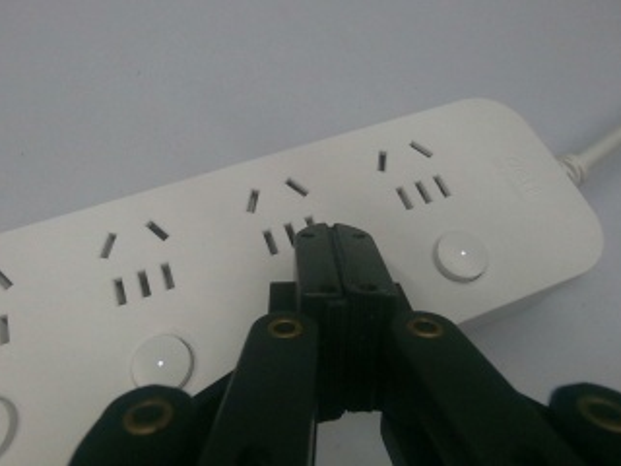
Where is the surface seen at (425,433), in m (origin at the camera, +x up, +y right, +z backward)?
(-0.029, 0.017, -0.062)

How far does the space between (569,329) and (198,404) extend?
0.134 m

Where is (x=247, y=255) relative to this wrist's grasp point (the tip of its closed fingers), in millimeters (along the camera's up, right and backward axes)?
(0, -19, -2)

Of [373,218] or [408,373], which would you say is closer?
[408,373]

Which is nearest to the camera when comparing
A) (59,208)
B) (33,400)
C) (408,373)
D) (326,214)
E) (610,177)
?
(408,373)

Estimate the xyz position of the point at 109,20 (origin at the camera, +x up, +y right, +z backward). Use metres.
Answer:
(0.102, -0.096, -0.194)

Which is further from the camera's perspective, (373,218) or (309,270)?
(373,218)

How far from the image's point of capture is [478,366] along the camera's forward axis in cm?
6.3

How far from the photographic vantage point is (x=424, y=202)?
0.126 meters

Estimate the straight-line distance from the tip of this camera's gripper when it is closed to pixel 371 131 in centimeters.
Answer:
4.9

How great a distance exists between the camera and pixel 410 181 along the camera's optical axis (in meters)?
0.128

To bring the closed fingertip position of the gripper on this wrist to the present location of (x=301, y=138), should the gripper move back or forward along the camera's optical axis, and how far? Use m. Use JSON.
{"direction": "forward", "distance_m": 0.059}

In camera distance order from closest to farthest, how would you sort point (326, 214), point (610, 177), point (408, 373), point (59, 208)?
point (408, 373) < point (326, 214) < point (59, 208) < point (610, 177)

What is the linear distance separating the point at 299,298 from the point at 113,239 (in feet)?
0.217

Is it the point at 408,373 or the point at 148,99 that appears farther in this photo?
the point at 148,99

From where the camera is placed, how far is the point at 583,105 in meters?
0.190

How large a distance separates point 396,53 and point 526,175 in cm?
9.5

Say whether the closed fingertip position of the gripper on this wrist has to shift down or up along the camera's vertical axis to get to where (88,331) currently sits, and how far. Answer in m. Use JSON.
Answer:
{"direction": "down", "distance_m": 0.018}

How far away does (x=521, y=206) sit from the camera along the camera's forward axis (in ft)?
0.418

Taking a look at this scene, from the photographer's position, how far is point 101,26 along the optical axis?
0.631ft

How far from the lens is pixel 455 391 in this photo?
0.191 feet

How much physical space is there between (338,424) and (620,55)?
0.691 ft

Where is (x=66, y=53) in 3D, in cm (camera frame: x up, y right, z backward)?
(8.2, -11.1, -18.4)

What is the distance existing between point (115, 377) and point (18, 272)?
0.040 m

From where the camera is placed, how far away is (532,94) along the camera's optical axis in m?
0.191

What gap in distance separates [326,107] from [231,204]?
0.080 m

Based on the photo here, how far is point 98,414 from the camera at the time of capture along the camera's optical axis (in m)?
0.094
